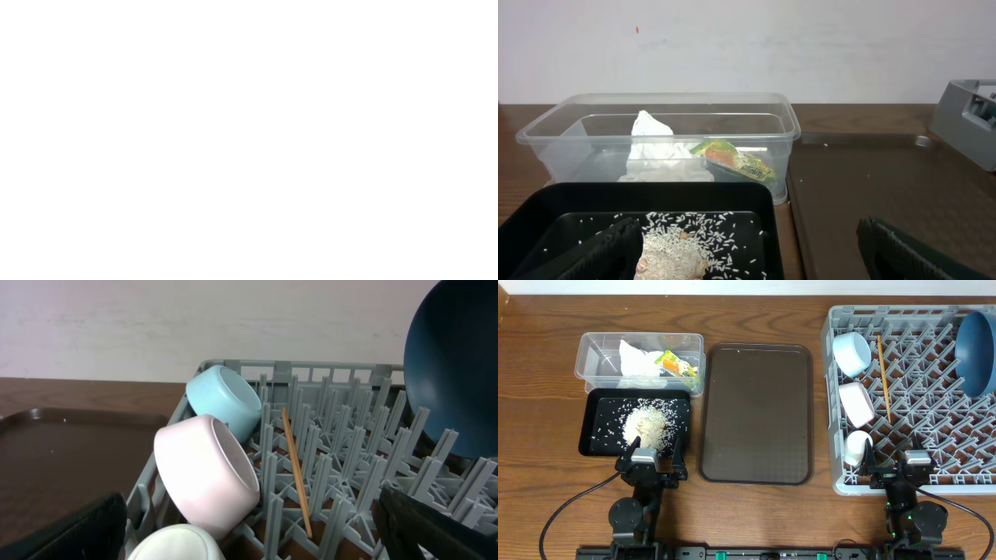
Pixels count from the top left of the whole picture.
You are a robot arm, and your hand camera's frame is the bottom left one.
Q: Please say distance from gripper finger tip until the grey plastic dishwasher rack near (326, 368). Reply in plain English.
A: My estimate: 43 centimeters.
